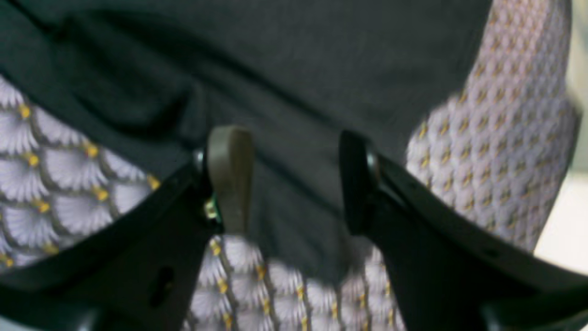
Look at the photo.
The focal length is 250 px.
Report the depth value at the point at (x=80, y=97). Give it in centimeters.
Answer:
I'd estimate 13.9 cm.
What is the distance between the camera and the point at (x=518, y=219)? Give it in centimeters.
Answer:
I'd say 30.2 cm.
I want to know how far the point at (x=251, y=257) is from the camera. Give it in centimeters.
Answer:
Depth: 18.2 cm.
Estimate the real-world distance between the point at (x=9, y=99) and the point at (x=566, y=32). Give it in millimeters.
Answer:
The distance is about 565 mm.
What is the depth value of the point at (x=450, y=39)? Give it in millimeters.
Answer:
Close to 245 mm.
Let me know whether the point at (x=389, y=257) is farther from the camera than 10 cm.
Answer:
Nope.
